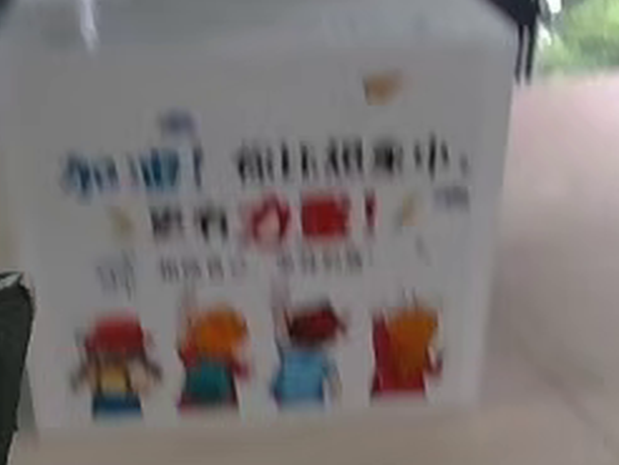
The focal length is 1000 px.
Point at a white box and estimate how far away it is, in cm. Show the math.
Position in the image: (250, 149)
Endpoints: (9, 197), (502, 183)
Span in the image = √((502 − 9)² + (197 − 183)²) = 493 px
True span ≈ 15.6 cm
Depth = focal length × true span ÷ span in the image = 1000 × 15.6 ÷ 493 = 31.6 cm
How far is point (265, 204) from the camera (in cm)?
31.5
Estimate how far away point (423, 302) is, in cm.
33.9
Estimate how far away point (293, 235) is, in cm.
32.1
